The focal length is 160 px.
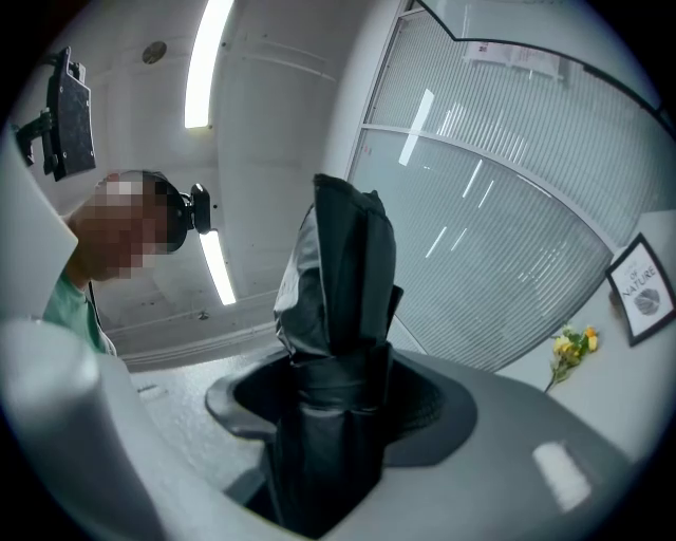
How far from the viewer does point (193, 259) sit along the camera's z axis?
7.238 feet

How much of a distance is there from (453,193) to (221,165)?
2.461 meters

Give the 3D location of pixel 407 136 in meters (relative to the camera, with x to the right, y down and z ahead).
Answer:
(0.409, -0.810, 0.777)

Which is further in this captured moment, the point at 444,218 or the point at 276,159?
the point at 276,159

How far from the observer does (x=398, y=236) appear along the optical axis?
1009 mm

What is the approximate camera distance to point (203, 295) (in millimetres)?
2720

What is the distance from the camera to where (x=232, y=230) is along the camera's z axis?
7.264 ft

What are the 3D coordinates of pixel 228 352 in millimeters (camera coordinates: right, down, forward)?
(-2126, 1601, 2458)

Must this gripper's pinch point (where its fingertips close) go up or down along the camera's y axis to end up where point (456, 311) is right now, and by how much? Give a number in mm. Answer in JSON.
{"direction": "down", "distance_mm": 185}

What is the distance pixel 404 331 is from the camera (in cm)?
108.4

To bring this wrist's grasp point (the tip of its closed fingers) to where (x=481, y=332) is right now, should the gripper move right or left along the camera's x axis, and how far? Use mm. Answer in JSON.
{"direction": "right", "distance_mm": 741}

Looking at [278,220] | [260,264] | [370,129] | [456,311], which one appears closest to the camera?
[456,311]

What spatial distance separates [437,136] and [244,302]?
143.76 inches

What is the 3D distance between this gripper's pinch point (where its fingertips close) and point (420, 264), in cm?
94.7

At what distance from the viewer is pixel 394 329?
1159 mm

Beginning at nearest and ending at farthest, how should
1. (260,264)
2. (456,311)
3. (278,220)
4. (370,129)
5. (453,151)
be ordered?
(453,151) < (456,311) < (370,129) < (278,220) < (260,264)

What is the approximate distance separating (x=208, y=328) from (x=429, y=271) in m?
3.707

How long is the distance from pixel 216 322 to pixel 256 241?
188.7 cm

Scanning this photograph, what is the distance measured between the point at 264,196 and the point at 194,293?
247.8cm

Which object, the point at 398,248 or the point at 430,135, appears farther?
the point at 398,248

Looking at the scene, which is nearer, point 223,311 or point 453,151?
point 453,151

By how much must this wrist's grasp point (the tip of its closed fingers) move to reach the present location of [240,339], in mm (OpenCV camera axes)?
(-1902, 1309, 2489)

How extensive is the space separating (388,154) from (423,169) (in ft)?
0.998

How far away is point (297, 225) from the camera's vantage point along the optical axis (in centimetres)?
276.3

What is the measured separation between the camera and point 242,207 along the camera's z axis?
81.52 inches

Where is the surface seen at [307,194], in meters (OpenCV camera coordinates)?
(-0.535, -1.195, 2.441)

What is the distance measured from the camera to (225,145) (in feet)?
4.628
